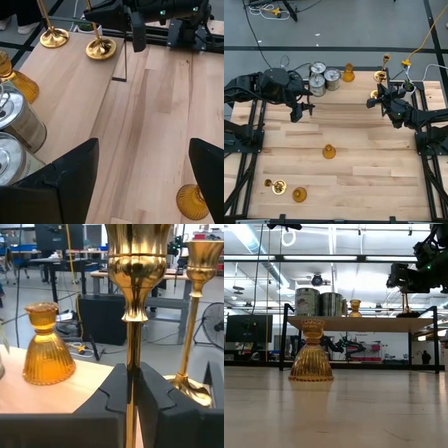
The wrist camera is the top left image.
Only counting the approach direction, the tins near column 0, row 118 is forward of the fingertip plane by 5.6 inches.
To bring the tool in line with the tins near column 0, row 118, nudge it left.
